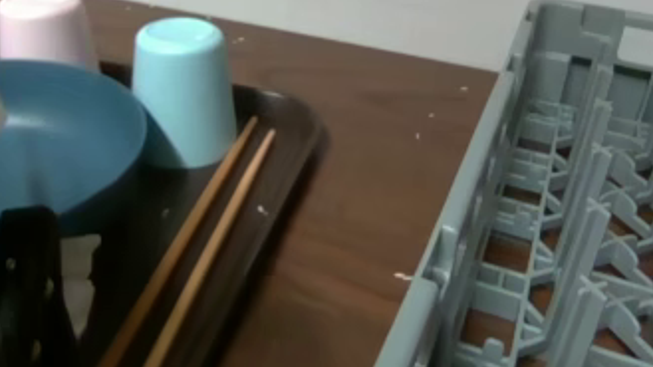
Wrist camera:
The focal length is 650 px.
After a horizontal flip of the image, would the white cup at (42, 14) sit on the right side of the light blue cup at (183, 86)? Yes.
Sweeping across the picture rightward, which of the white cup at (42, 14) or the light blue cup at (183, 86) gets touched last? The light blue cup.
